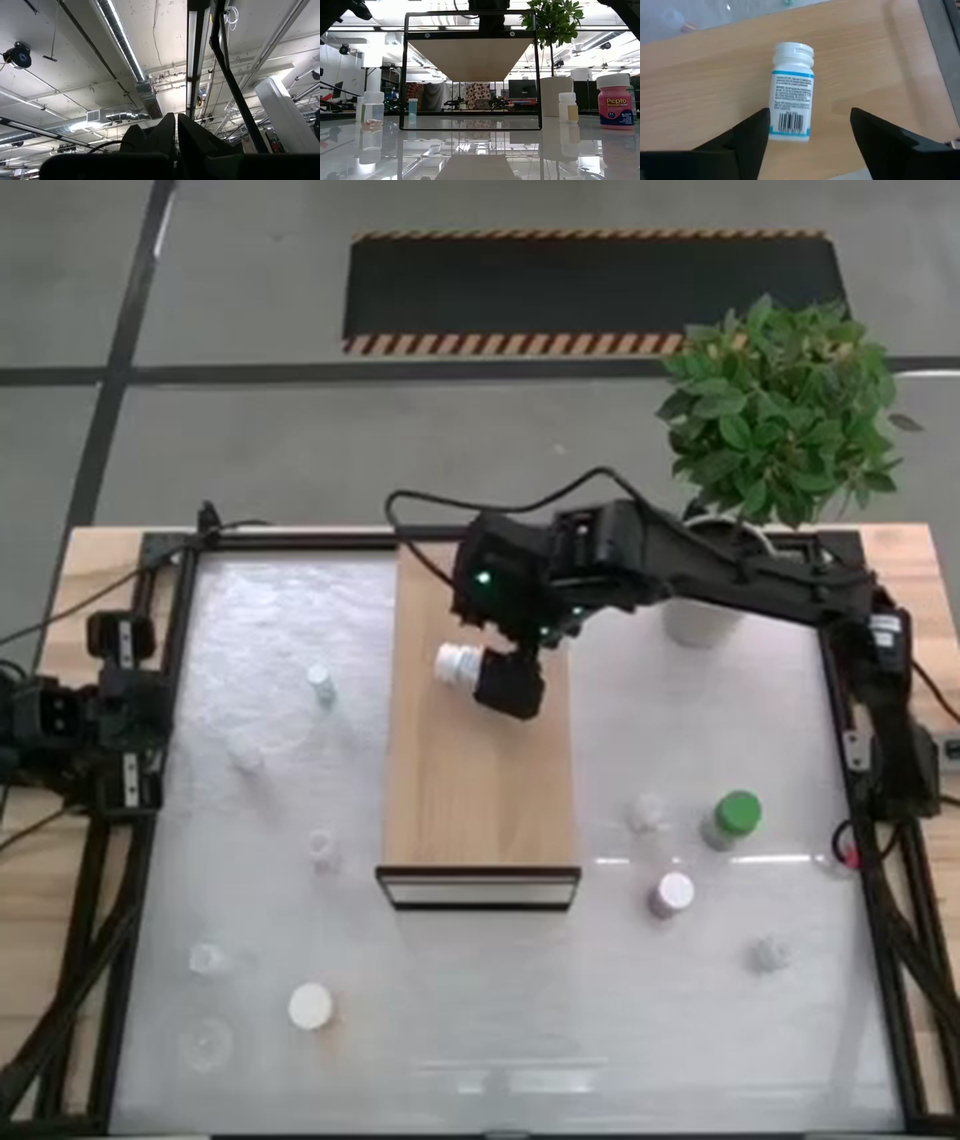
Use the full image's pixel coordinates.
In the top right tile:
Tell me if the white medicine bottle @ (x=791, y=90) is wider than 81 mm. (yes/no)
no

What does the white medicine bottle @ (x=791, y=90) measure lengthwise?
Around 76 mm, longest side.

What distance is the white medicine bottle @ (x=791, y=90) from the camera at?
124 mm.

